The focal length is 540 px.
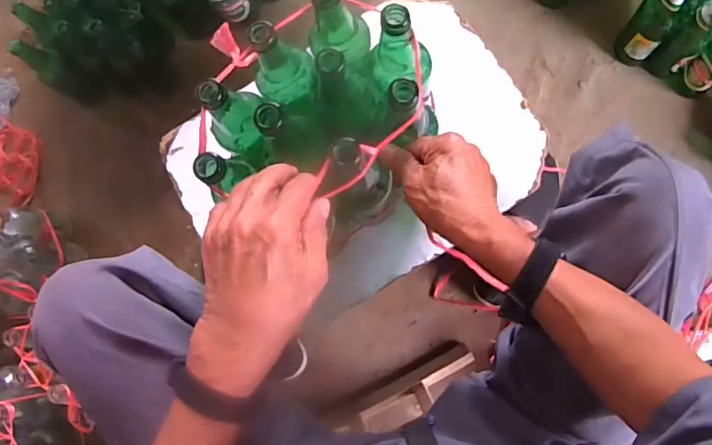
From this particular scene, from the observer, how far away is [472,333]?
0.83 m

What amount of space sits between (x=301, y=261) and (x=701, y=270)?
320 millimetres

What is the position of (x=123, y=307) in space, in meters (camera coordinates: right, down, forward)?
(-0.199, 0.080, 0.438)

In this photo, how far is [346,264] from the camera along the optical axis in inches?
26.52

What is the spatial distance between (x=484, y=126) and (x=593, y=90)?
0.34 meters

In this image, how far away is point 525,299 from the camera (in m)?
0.40

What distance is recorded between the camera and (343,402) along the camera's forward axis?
2.748 feet

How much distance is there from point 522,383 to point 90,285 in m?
0.39

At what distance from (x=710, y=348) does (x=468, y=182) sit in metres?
0.64

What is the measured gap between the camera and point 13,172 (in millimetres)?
947

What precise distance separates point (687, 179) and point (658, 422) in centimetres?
18.8

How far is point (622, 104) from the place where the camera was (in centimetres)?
86.8

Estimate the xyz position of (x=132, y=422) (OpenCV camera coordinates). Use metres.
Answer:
(-0.194, 0.187, 0.435)

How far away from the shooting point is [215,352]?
1.152 ft

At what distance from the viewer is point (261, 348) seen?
353 millimetres

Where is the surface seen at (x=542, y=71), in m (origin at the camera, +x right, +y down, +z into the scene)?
(0.325, -0.250, 0.867)

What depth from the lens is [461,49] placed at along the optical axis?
0.68 m
